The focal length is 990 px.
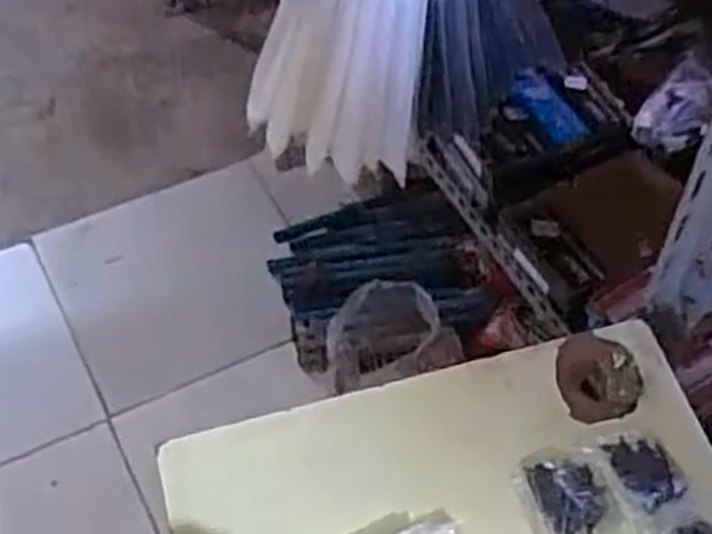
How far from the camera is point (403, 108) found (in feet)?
3.26

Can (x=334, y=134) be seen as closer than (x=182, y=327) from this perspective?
Yes

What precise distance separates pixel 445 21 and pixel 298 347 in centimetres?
75.6

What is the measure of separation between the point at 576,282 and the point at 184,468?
51.9cm

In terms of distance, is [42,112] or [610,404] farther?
[42,112]

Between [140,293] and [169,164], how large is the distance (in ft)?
0.90

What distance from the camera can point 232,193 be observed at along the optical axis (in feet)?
6.04

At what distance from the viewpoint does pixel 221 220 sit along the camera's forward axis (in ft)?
5.92

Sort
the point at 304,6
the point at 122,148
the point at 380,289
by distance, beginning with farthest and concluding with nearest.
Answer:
the point at 122,148, the point at 380,289, the point at 304,6

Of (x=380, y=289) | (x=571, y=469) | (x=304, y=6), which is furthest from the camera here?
(x=380, y=289)

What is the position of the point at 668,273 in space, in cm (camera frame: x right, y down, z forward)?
(25.5, 0.5, 78.6)

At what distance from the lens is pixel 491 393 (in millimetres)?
762

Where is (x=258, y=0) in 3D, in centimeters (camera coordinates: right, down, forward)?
(-21.2, -60.0, 231.7)

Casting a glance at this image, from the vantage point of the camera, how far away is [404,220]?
1.80 m

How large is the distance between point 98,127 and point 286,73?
3.518 feet

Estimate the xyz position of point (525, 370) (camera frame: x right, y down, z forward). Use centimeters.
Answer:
(13.3, 8.1, 76.8)

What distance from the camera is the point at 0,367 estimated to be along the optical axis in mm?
1687

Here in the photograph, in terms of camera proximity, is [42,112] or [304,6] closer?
[304,6]

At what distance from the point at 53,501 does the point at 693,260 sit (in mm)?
1138

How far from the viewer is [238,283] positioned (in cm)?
173.9

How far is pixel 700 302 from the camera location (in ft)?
2.61

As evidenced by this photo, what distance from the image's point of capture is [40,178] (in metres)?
1.90

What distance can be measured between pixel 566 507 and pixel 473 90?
0.56m
